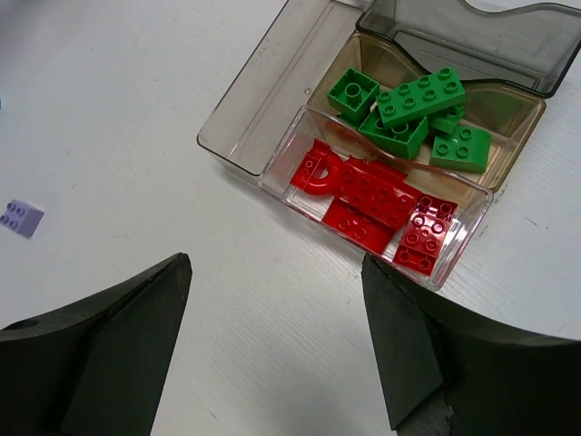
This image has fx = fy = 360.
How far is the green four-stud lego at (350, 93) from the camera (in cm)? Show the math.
Real size ≈ 3.5 cm
Edges: (336, 84), (370, 107)
Size in pixels = √((370 - 336)² + (107 - 84)²) = 41 px
Depth = focal length · real size / size in pixels = 360 · 3.5 / 41 = 30.7 cm
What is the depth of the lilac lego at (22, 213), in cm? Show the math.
Real size ≈ 3.2 cm
Edges: (14, 230), (27, 204)
Size in pixels = √((27 - 14)² + (230 - 204)²) = 29 px
Depth = focal length · real size / size in pixels = 360 · 3.2 / 29 = 39.7 cm
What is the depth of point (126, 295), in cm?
9.7
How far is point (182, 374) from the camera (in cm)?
33.3
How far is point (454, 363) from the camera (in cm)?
6.8
